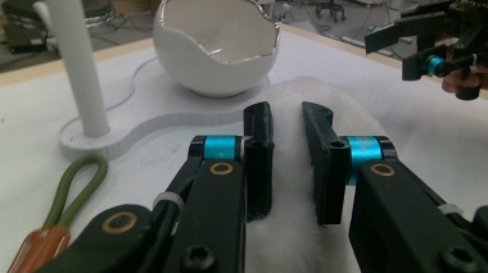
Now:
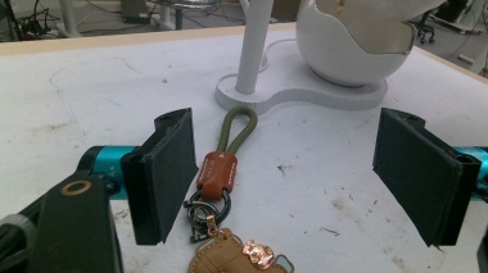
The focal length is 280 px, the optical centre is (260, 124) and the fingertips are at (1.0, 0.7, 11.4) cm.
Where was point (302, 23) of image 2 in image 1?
[157, 40]
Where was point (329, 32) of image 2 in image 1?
[181, 48]
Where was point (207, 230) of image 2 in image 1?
out of view
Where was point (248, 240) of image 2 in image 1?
out of view
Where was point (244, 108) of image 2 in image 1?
[91, 156]
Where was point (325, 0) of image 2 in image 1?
[171, 12]
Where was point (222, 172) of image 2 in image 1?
[38, 259]
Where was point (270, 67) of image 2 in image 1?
[135, 94]
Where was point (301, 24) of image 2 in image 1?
[156, 42]
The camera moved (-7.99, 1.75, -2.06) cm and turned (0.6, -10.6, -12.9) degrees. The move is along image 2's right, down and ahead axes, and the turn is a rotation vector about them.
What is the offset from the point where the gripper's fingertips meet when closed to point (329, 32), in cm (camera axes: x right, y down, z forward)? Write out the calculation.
Same point in image 1: (181, 48)
Lens distortion: small
Without the rotation = (181, 48) rotated by (-0.6, 10.6, 12.9) degrees = (252, 44)
Parallax in x = 252 - 329 = -77 px
Pixels from centre = 252 - 260 = -8 px
Depth = (focal length · move right - pixels from centre · move ahead) / parallax = (280 · (-7.99) - (-8) · (-2.06)) / (-77) = (-2237.2 - 16.48) / (-77) = -2253.68 / (-77) = 29.3 cm
Right of the camera = (x - centre x) · depth / focal length = (329 - 260) · 29.3 / 280 = 7.2 cm
Down from the camera = (y - centre y) · depth / focal length = (32 - 124) · 29.3 / 280 = -9.6 cm
Offset = (right, down, depth) - fingertips = (7.2, -9.6, 29.3) - (1.0, 0.7, 11.4) = (6.2, -10.3, 17.9) cm
Between the fingers? no
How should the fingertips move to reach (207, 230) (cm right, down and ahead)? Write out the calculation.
Same point in image 1: out of view, so can't triangulate
Estimated depth ≈ 16.8 cm
Right of the camera = (x - centre x) · depth / focal length = (207 - 260) · 16.8 / 280 = -3.2 cm
Down from the camera = (y - centre y) · depth / focal length = (230 - 124) · 16.8 / 280 = 6.4 cm
Offset = (right, down, depth) - fingertips = (-3.2, 6.4, 16.8) - (1.0, 0.7, 11.4) = (-4.2, 5.7, 5.4) cm
Between the fingers? no
